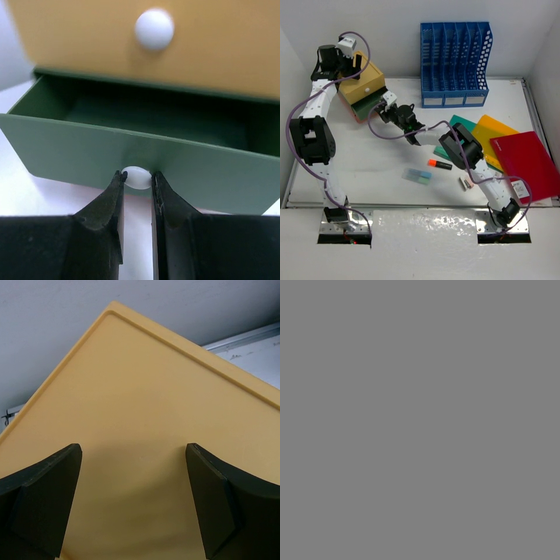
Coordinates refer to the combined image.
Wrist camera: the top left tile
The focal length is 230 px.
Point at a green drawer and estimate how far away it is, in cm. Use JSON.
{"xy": [96, 146], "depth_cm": 13.5}
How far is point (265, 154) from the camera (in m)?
0.16
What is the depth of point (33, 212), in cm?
24.3
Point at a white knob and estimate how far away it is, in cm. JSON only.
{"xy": [136, 177], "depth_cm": 13.6}
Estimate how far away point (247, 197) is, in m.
0.14
